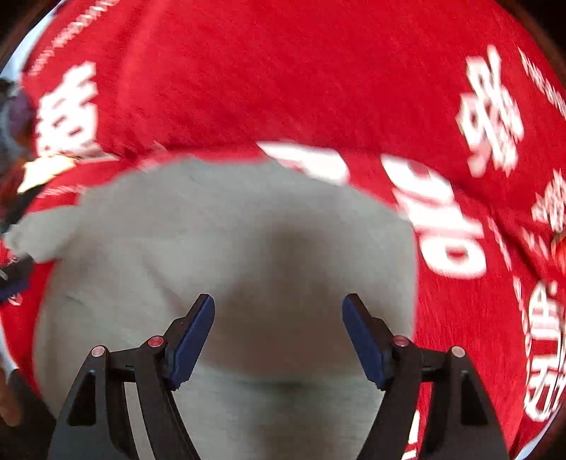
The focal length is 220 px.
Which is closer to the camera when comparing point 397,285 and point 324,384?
point 324,384

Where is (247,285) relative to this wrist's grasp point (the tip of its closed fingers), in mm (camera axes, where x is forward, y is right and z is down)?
(38, -25, -2)

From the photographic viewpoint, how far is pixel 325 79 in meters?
0.200

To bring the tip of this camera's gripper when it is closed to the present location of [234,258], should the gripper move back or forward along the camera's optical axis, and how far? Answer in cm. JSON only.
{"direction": "forward", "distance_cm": 5.1}

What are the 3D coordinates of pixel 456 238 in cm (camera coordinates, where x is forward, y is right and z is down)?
(20.5, 22.3, -0.3)

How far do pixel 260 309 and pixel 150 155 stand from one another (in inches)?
14.51

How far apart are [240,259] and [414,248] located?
0.533ft

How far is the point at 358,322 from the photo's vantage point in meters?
0.095

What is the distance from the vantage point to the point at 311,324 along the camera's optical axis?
148 mm

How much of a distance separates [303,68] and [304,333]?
0.272 meters

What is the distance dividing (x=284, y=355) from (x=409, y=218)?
203 mm

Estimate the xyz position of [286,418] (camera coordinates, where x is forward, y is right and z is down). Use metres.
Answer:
(0.113, 0.005, 0.122)

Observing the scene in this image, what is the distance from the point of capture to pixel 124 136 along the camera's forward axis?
0.309 meters

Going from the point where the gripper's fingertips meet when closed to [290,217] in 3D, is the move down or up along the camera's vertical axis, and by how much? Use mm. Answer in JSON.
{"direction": "up", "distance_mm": 59}

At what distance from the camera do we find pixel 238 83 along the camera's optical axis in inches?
8.69

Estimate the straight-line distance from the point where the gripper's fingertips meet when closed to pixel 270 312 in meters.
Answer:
0.031

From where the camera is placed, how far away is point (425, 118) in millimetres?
198

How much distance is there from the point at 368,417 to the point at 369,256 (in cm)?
13.4

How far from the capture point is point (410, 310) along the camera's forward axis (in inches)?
5.78

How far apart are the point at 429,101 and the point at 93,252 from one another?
0.442m

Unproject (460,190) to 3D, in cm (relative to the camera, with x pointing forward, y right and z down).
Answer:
(26.5, 30.8, -8.5)

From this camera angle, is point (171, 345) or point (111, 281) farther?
point (111, 281)

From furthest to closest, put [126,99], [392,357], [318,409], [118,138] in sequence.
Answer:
[118,138]
[126,99]
[318,409]
[392,357]

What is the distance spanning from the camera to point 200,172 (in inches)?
10.61

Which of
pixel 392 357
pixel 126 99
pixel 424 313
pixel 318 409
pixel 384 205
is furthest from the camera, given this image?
pixel 126 99

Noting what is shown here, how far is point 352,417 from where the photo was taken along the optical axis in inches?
4.24

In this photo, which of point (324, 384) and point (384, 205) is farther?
point (384, 205)
